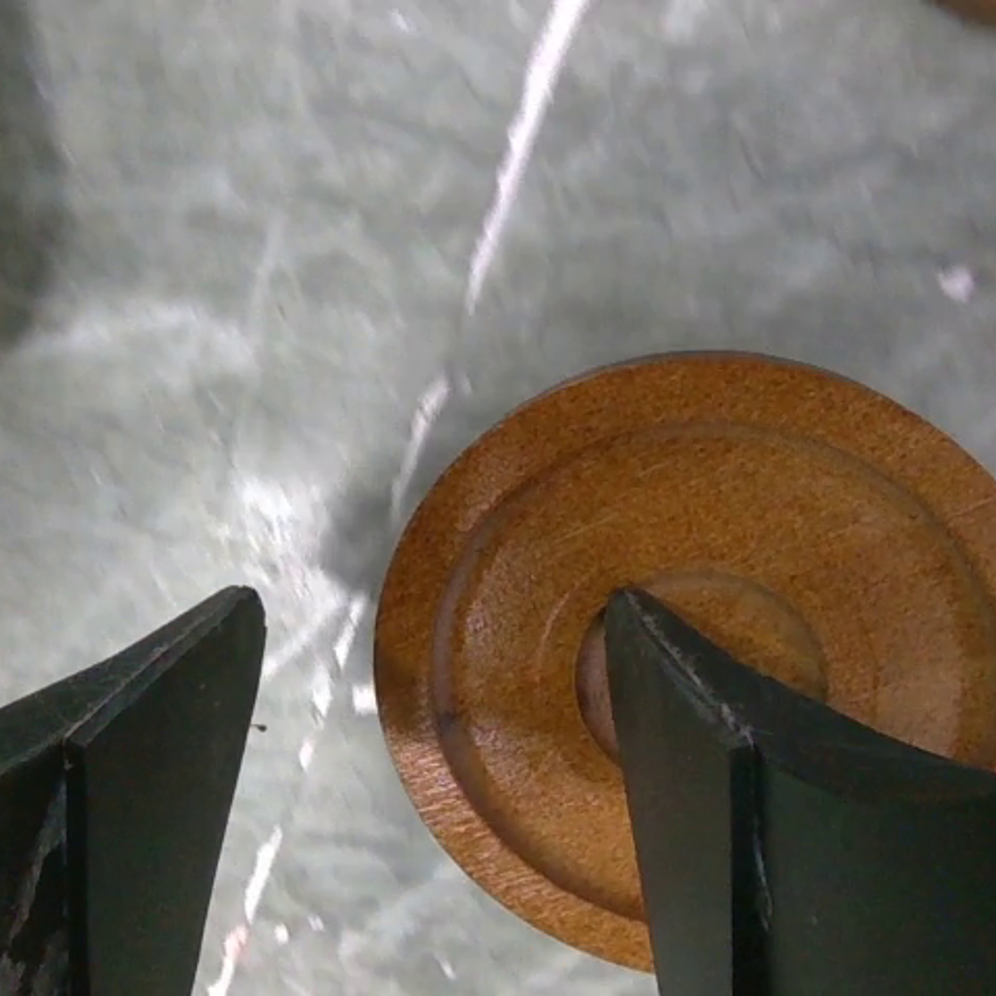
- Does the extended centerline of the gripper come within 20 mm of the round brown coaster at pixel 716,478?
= No
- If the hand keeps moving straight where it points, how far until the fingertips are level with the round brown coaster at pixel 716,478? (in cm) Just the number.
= 1.0
